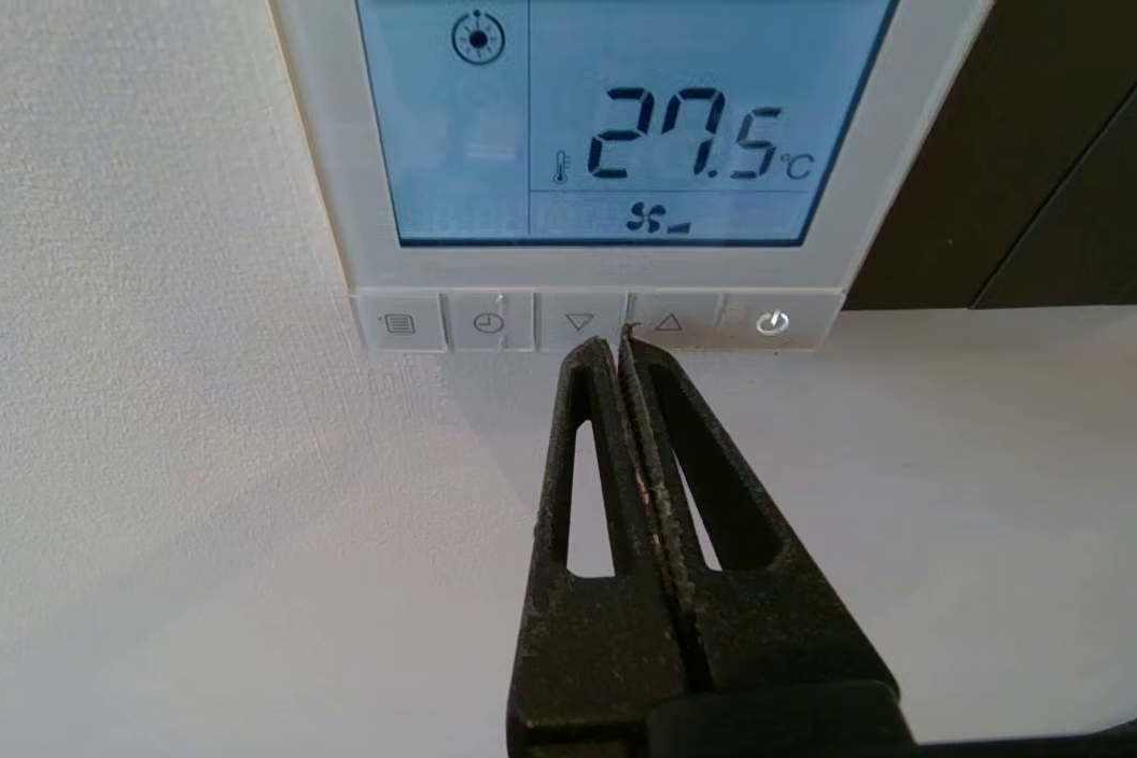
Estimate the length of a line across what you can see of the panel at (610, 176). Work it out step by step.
Actual size: about 8.2 cm
Endpoints: (318, 176), (906, 176)
Size in the image = 906 - 318 = 588 px
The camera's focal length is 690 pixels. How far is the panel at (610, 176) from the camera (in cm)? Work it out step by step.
Depth = focal length * actual size / size in the image = 690 * 8.2 / 588 = 9.6 cm
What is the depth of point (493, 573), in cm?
25.1
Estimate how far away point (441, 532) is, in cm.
22.6
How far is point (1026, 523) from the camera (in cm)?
23.6
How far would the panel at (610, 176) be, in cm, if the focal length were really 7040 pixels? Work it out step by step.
Depth = focal length * actual size / size in the image = 7040 * 8.2 / 588 = 98.2 cm
